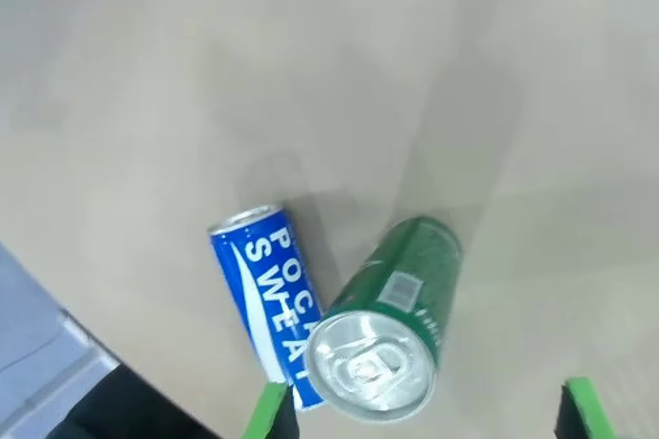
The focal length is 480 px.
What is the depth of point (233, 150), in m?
0.297
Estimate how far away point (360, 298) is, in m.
0.181
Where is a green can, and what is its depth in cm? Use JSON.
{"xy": [383, 322], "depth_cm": 16.9}
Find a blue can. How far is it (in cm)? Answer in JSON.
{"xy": [270, 299], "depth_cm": 28.0}
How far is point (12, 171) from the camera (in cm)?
35.7
